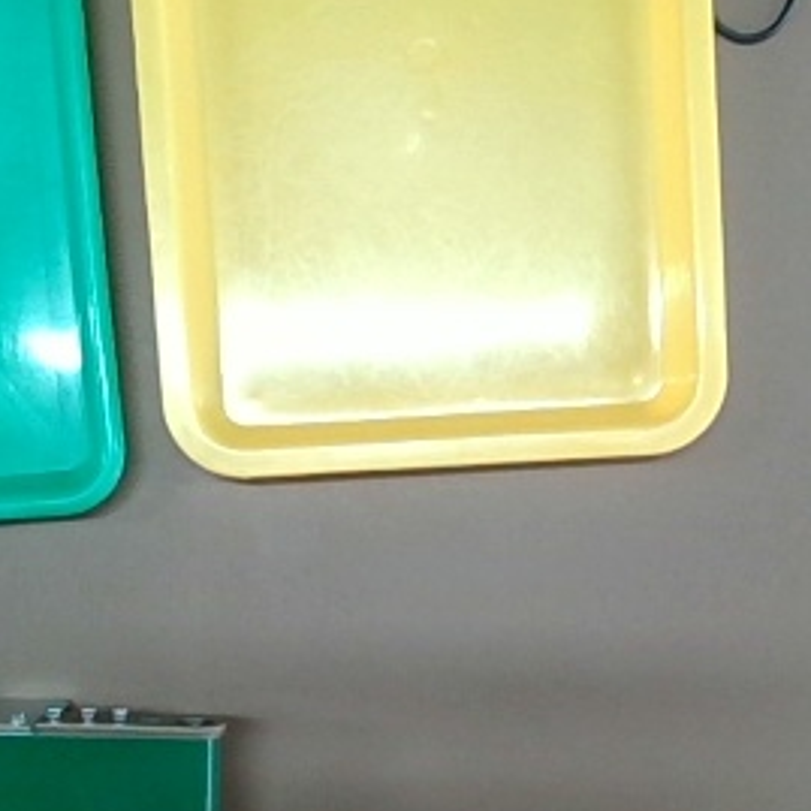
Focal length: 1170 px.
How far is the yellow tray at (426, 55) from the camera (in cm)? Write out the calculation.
Real size ≈ 26.3 cm
Edge pixels: (145, 162), (714, 136)
Size in pixels = √((714 − 145)² + (162 − 136)²) = 570 px
Distance = focal length × real size / size in pixels = 1170 × 26.3 / 570 = 54.0 cm
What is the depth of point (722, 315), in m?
0.551
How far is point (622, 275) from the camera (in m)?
0.569
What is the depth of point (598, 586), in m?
0.581
